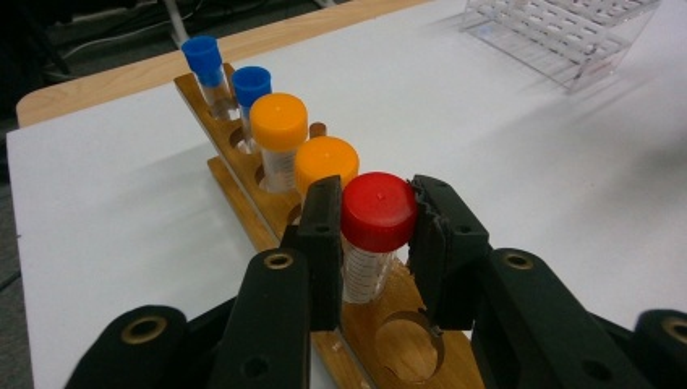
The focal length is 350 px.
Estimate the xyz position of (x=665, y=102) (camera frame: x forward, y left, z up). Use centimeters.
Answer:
(34.1, -31.4, 9.0)

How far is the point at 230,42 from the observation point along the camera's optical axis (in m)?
0.443

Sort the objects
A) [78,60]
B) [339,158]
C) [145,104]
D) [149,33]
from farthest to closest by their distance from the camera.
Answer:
[149,33], [78,60], [145,104], [339,158]

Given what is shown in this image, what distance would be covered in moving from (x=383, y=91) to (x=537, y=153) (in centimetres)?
15.1

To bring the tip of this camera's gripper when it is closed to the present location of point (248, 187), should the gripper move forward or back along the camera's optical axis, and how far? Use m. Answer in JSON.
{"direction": "forward", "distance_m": 0.045}

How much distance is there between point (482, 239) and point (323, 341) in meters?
0.137

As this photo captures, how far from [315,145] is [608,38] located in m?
0.345

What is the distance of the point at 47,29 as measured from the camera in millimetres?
1638

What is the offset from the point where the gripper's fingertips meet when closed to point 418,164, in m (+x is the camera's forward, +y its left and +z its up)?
(0.172, -0.052, 0.032)

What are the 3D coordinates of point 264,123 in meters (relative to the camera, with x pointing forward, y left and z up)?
(0.125, 0.028, 0.025)

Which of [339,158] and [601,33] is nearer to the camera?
[339,158]

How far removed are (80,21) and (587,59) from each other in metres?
2.161

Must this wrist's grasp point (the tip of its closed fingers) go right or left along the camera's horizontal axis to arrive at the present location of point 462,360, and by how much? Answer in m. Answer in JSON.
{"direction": "right", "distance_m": 0.026}

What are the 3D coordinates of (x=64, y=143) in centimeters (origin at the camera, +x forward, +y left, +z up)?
(29.7, 23.8, 4.4)

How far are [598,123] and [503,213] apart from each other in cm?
15.6

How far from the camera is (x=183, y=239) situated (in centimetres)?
23.9

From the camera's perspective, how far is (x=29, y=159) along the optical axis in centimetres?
28.4

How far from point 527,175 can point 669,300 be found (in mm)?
116

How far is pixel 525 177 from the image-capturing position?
0.278 metres

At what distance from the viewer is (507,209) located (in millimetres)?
258

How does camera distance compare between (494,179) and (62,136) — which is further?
(62,136)

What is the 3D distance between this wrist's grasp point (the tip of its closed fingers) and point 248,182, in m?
0.072

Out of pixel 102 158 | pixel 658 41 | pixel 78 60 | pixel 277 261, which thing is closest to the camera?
pixel 277 261

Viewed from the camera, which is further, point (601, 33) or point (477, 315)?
point (601, 33)

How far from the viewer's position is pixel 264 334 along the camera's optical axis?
52 mm

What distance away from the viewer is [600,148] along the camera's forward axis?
30.0cm

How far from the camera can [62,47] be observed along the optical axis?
1.546 meters
